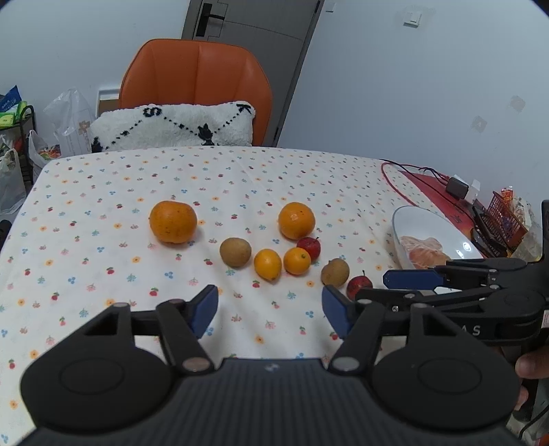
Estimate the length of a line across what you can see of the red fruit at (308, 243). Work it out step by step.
Actual size ≈ 2.4 cm
Edges: (302, 238), (319, 254)
Size in pixels = √((319 − 302)² + (254 − 238)²) = 23 px
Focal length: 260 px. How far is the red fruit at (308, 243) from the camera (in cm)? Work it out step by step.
Depth = focal length × actual size ÷ size in pixels = 260 × 2.4 ÷ 23 = 27.1 cm
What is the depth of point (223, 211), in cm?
28.0
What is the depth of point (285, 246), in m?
0.265
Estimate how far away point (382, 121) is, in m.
1.120
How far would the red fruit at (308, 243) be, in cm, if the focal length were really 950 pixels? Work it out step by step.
Depth = focal length × actual size ÷ size in pixels = 950 × 2.4 ÷ 23 = 99.1 cm
